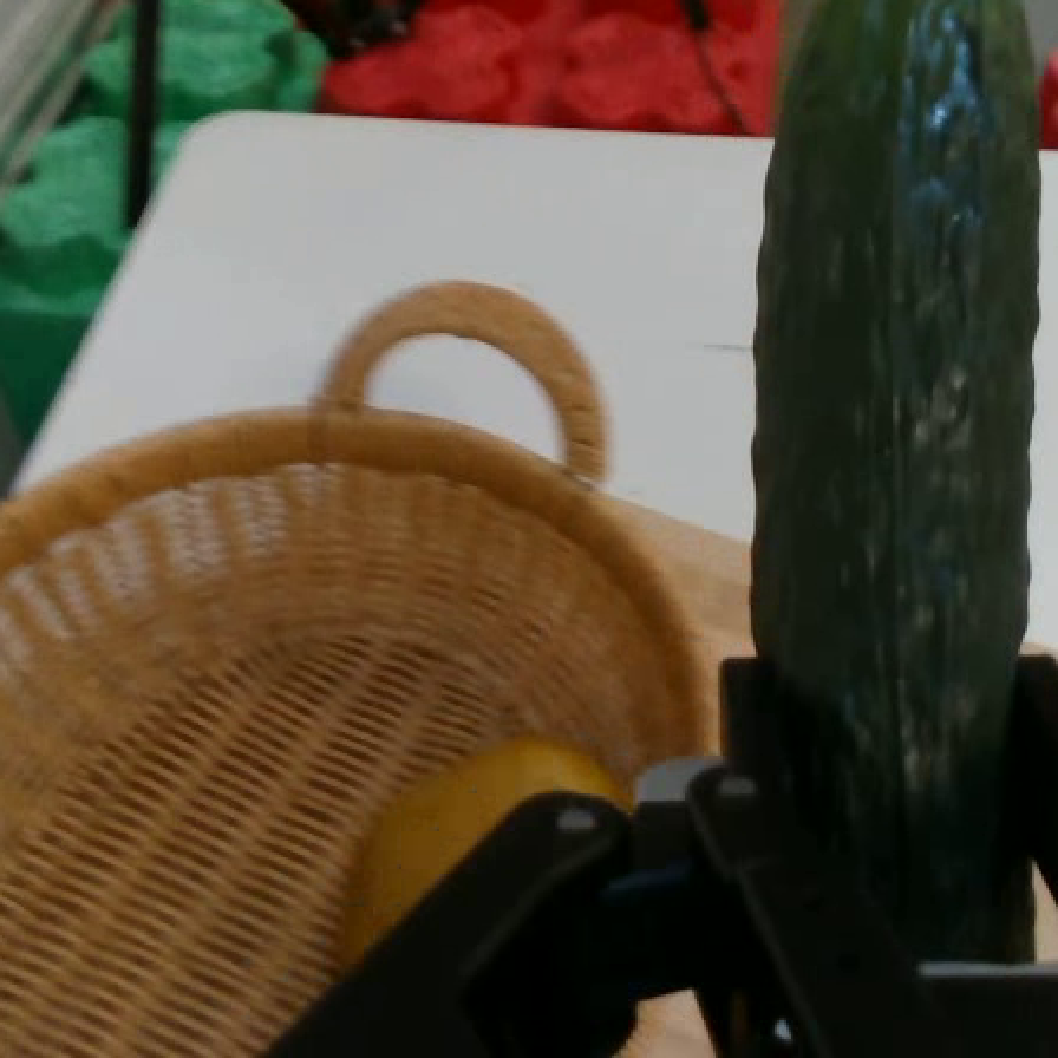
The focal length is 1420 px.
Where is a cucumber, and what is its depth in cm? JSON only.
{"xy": [898, 253], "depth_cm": 15.0}
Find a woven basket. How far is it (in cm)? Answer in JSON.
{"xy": [159, 690], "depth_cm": 50.0}
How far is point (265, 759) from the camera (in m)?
0.486
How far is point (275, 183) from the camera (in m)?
0.744
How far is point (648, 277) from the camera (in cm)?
69.3
